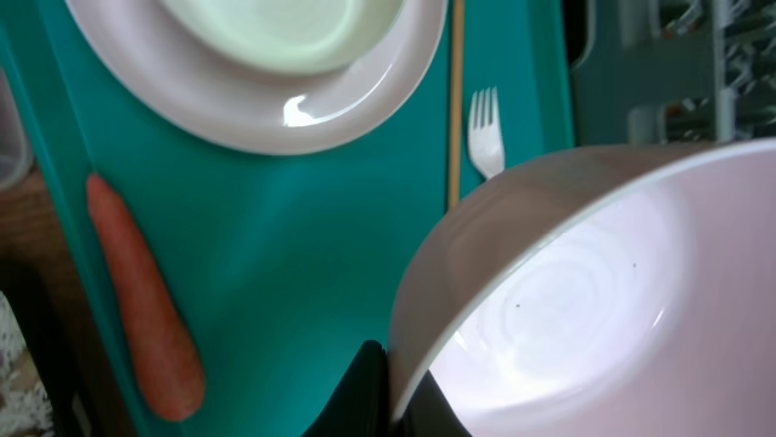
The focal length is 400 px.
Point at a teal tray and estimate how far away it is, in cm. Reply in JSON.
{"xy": [284, 236], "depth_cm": 22.9}
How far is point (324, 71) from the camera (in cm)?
21.5
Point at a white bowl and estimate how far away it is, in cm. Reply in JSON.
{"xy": [292, 37], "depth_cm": 21.2}
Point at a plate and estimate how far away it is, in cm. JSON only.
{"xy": [255, 111], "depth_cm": 20.9}
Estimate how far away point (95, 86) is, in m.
0.191
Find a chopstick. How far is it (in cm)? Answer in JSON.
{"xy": [456, 32], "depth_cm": 24.5}
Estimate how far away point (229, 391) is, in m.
0.231
